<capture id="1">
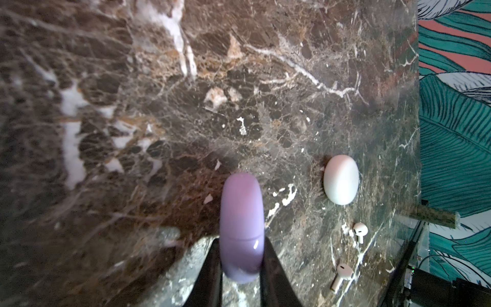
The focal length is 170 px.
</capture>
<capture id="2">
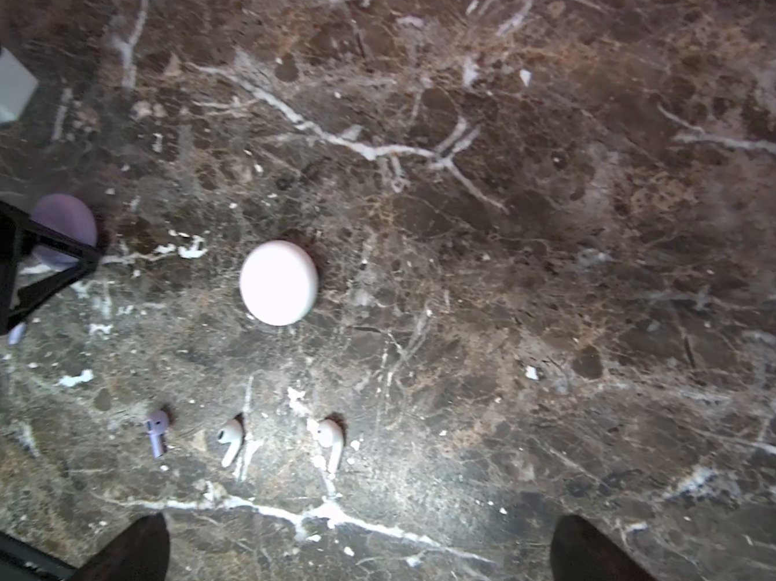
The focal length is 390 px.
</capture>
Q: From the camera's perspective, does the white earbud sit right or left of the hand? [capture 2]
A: Left.
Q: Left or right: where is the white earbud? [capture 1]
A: Right.
